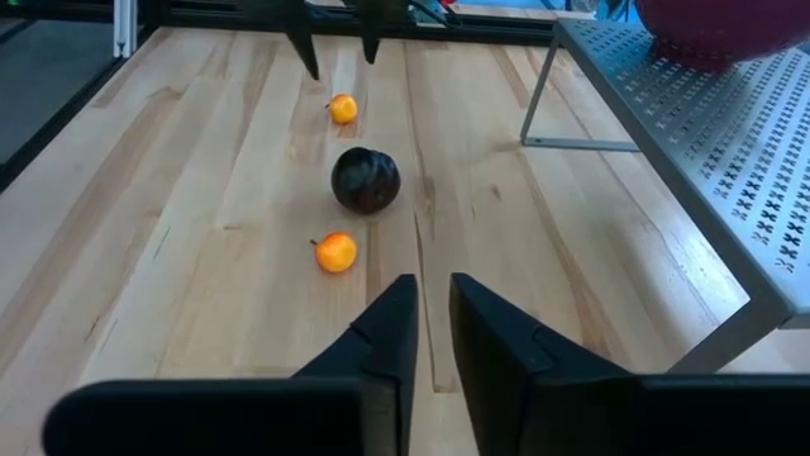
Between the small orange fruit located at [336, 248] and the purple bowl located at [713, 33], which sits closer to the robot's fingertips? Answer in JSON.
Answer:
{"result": "small orange fruit"}
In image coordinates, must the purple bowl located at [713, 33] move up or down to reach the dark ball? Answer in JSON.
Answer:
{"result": "down"}
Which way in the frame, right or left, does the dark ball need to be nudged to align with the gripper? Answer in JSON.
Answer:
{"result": "right"}
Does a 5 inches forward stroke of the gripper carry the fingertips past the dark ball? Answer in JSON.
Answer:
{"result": false}
